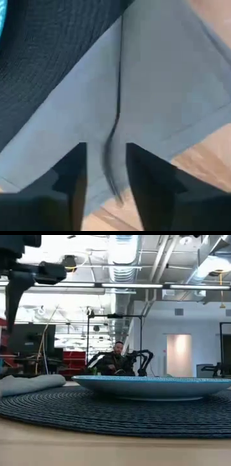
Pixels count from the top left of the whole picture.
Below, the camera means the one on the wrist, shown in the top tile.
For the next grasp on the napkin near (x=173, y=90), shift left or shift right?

Right

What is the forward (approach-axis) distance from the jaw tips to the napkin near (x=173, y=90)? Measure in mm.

Approx. 66 millimeters

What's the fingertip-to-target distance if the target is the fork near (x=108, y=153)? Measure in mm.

Approx. 90 millimeters

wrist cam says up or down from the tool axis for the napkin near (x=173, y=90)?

Up

